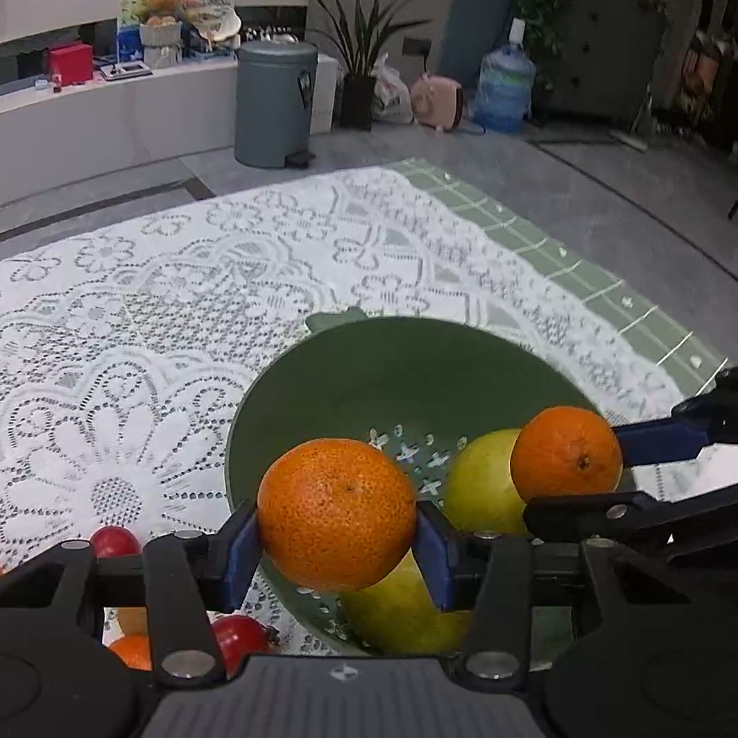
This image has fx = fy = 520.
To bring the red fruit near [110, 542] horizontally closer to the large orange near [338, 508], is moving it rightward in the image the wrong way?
No
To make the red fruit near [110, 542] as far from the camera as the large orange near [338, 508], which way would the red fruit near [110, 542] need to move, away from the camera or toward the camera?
Toward the camera
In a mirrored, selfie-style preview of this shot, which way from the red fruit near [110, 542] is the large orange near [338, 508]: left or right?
Left
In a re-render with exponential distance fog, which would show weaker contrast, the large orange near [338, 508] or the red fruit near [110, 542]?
The red fruit
